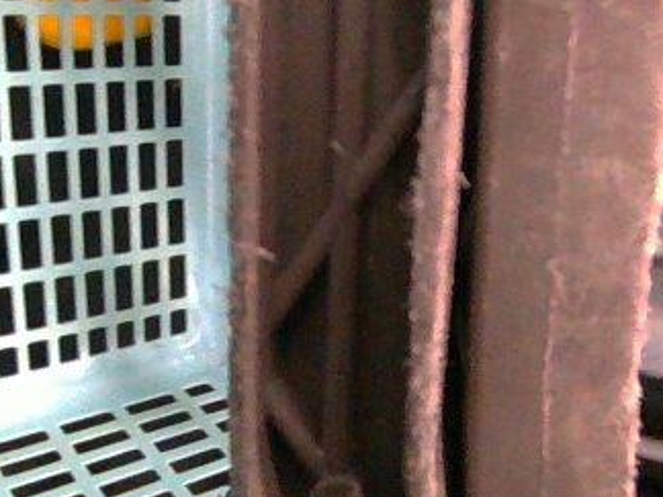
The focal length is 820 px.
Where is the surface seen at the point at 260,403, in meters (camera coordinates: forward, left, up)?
(0.077, 0.007, -0.015)

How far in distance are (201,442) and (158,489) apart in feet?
0.108

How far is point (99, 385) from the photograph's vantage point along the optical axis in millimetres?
368

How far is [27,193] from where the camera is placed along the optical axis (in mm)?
334

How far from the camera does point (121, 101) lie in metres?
0.347

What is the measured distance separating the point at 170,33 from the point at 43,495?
19.6cm

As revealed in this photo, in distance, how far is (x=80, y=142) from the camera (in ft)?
1.122

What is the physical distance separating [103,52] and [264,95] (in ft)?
0.929

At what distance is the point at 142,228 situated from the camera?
0.367m

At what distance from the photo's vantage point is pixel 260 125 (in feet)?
0.249

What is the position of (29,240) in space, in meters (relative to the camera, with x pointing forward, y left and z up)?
(0.340, 0.127, 0.003)

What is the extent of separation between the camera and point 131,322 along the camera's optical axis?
0.376 metres

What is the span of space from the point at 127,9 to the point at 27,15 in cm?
4.1

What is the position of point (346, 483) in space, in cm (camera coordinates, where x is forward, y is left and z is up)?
(7.8, -0.1, -2.2)

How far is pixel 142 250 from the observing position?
370 millimetres

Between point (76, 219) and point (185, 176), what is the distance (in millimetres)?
53

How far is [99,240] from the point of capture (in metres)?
0.358
